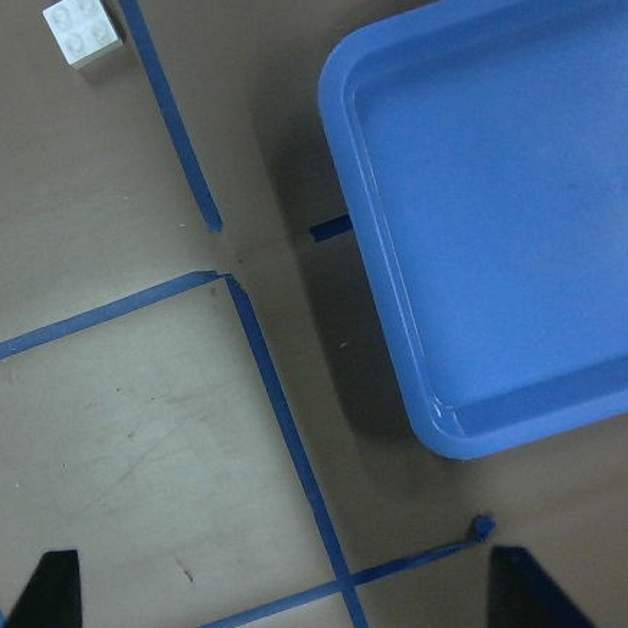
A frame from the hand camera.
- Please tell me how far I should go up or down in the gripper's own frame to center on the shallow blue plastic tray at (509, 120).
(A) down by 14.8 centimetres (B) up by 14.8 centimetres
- B
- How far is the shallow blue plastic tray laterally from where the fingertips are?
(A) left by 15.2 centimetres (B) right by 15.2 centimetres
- B
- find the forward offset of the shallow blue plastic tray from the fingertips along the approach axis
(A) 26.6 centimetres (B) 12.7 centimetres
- A
